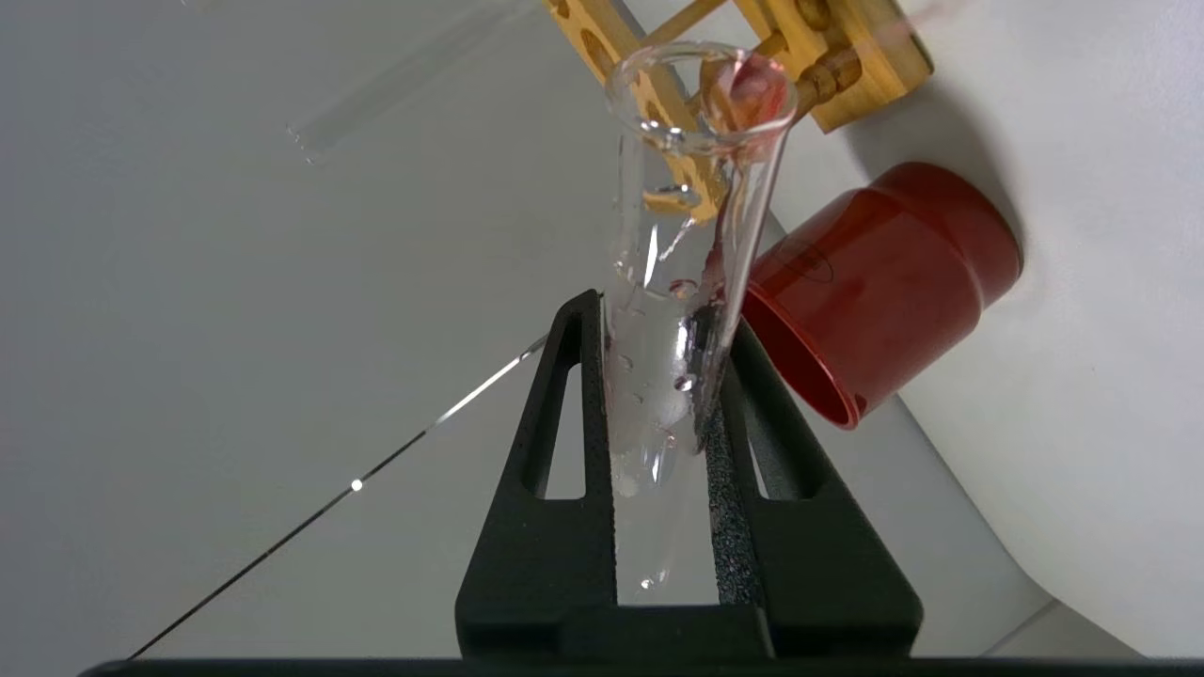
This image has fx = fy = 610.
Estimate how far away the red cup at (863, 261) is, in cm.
24.0
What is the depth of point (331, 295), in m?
0.428
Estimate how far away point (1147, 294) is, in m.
0.194
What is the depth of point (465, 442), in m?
0.447
